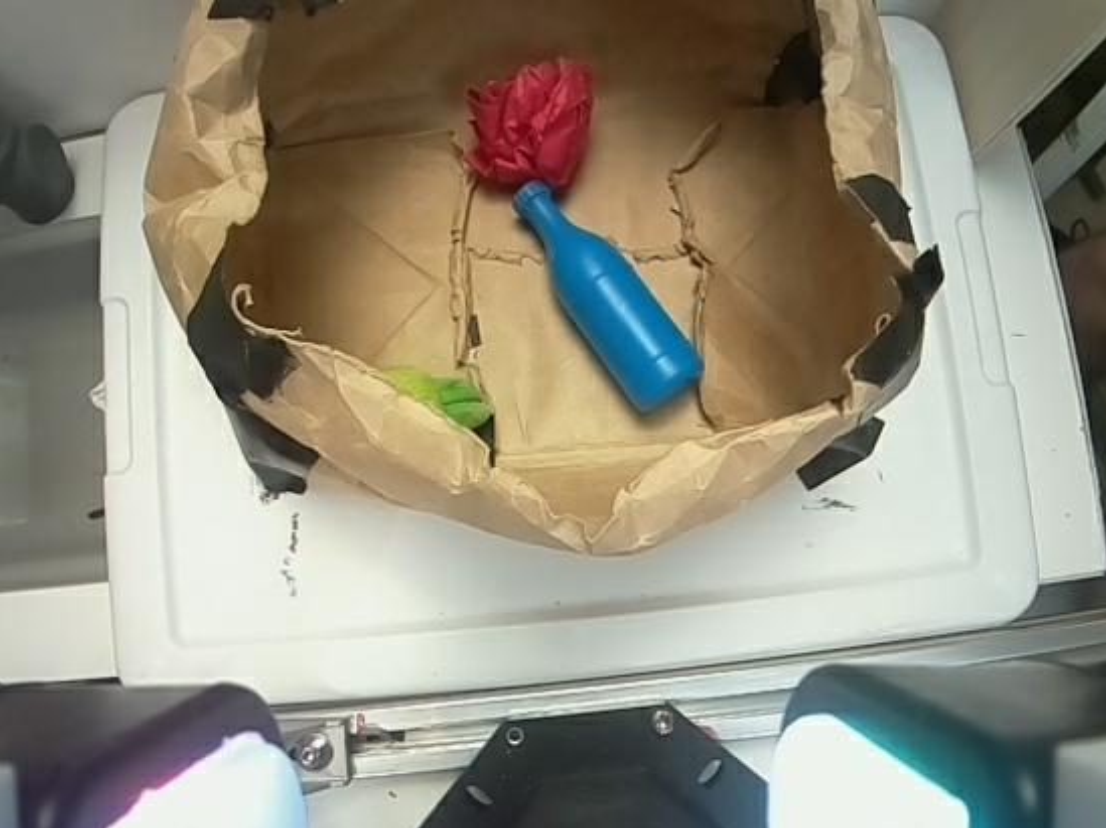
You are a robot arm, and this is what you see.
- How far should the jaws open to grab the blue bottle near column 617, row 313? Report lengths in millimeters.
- roughly 31 mm
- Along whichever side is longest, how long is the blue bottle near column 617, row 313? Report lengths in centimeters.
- My estimate is 11 cm.
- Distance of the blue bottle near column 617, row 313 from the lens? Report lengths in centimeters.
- Close to 27 cm.
